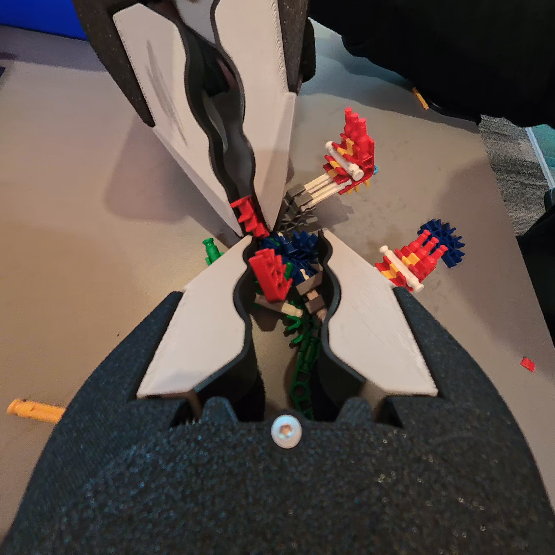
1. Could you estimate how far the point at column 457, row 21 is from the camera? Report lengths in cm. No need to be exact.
Maybe 18 cm.
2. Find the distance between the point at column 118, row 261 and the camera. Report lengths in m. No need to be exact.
Estimated at 0.15 m.
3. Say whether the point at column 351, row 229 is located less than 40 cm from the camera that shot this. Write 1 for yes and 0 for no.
1
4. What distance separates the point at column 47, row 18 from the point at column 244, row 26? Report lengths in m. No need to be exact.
Somewhere around 0.17 m.
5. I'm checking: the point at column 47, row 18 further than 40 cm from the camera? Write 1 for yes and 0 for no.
0
